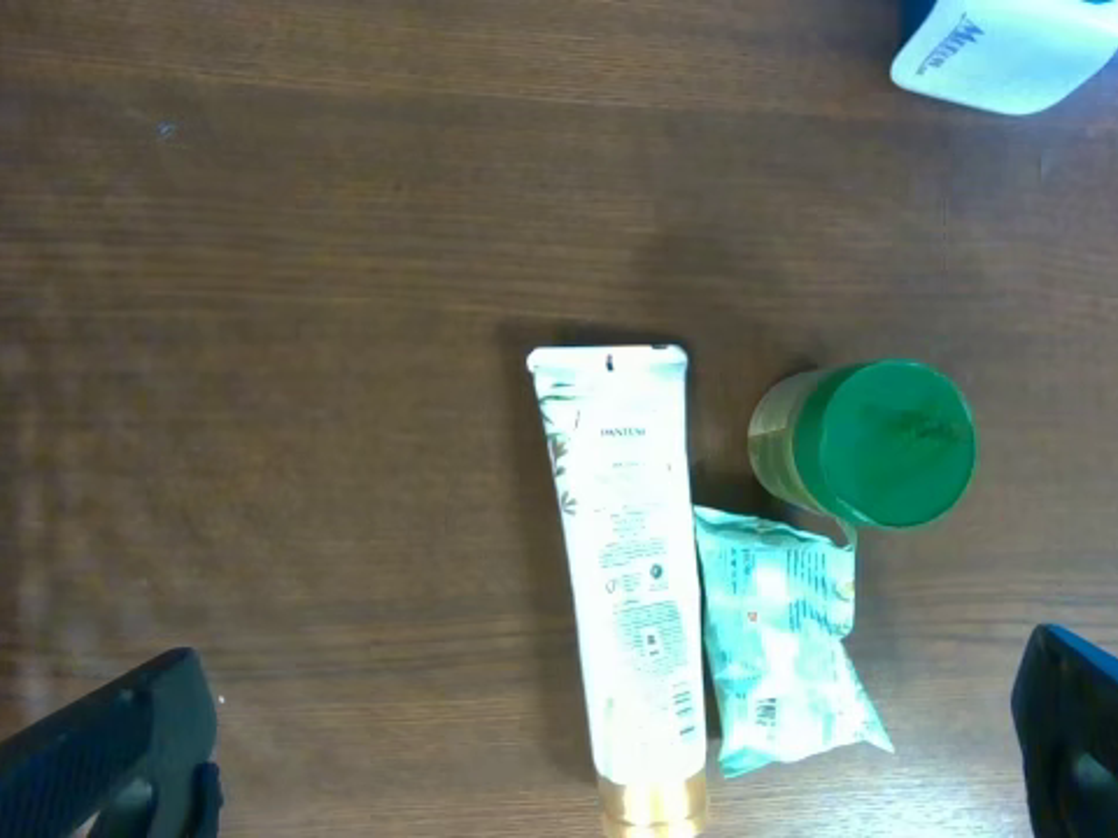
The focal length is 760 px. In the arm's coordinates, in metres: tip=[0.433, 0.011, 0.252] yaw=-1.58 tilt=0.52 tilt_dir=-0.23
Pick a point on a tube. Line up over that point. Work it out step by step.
Tube: at (611, 387)
Spot straight below the gripper: (524, 520)
Error right in the picture ≈ 0.037 m
Error up in the picture ≈ 0.061 m
Picture right, in the arm's axes = (cos(yaw), sin(yaw)) = (cos(-1.58), sin(-1.58)) = (-0.009, -1.000)
Picture up, in the arm's axes = (-sin(yaw), cos(yaw)) = (1.000, -0.009)
Move = error right × picture right + error up × picture up = 0.037 × (-0.009, -1.000) + 0.061 × (1.000, -0.009) = (0.061, -0.038) m
Target = tip + move = (0.433, 0.011) + (0.061, -0.038) = (0.494, -0.027) m
Distance to move = √(0.061² + (-0.038)²) = 0.072 m
Already lined up (within 0.02 m)? 0.072 ≥ 0.02, so no
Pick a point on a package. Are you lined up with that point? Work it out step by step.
Package: at (797, 711)
Spot straight below the gripper: (524, 520)
Error right in the picture ≈ 0.124 m
Error up in the picture ≈ -0.083 m
Picture right, in the arm's axes = (cos(yaw), sin(yaw)) = (cos(-1.58), sin(-1.58)) = (-0.009, -1.000)
Picture up, in the arm's axes = (-sin(yaw), cos(yaw)) = (1.000, -0.009)
Move = error right × picture right + error up × picture up = 0.124 × (-0.009, -1.000) + (-0.083) × (1.000, -0.009) = (-0.084, -0.123) m
Target = tip + move = (0.433, 0.011) + (-0.084, -0.123) = (0.349, -0.112) m
Distance to move = √((-0.084)² + (-0.123)²) = 0.149 m
Lined up (within 0.02 m)? 0.149 ≥ 0.02, so no
